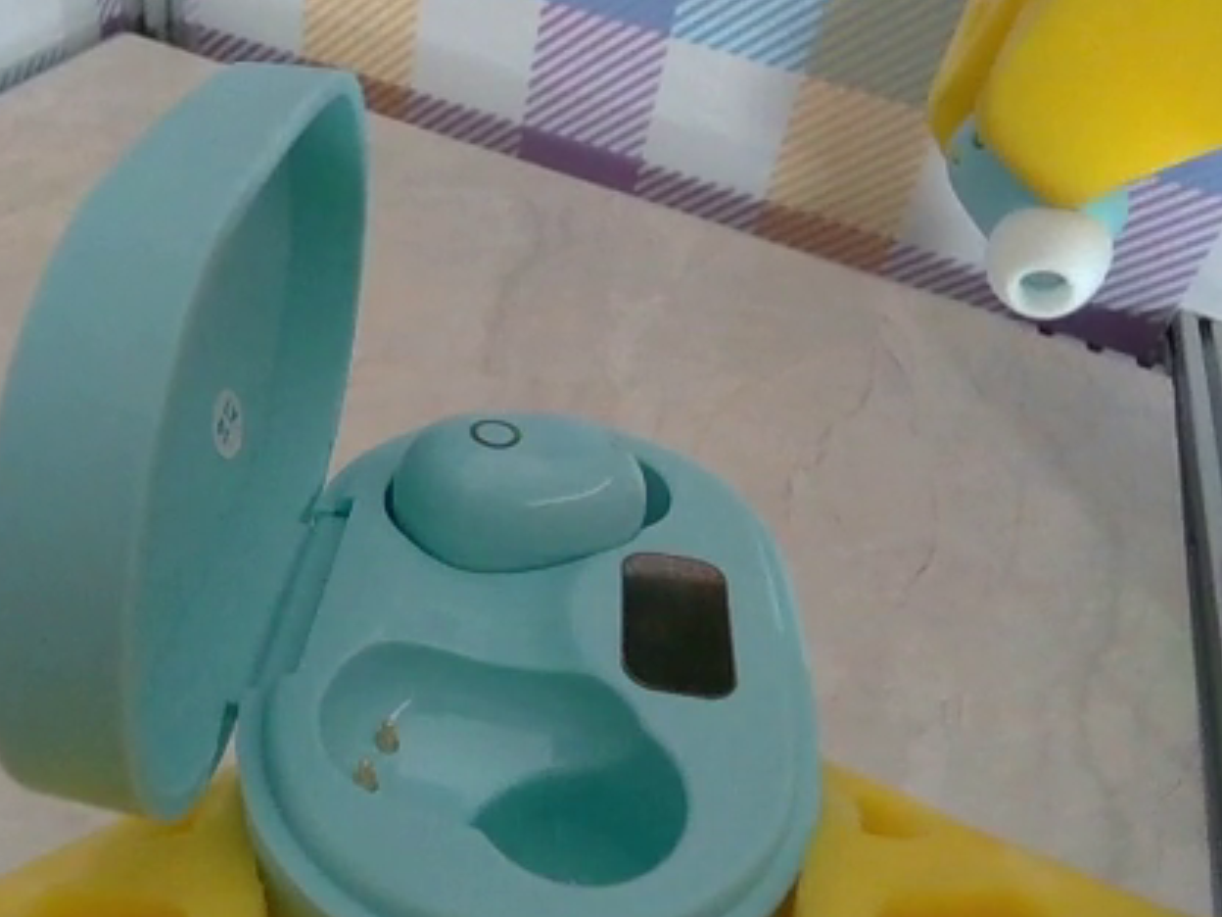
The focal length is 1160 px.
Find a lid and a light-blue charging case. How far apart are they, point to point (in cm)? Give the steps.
Lid: pixel (118, 389), depth ≈ 5.5 cm
Light-blue charging case: pixel (530, 768), depth ≈ 7.7 cm
Difference in the image plane ≈ 3.2 cm
Depth difference = 7.7 - 5.5 = 2.2 cm
Straight-line distance = √(difference in the image plane² + depth difference²) = √(3.2² + 2.2²) = 3.9 cm
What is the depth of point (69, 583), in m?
0.056
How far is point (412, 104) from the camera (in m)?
0.838
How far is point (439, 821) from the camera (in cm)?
6.8
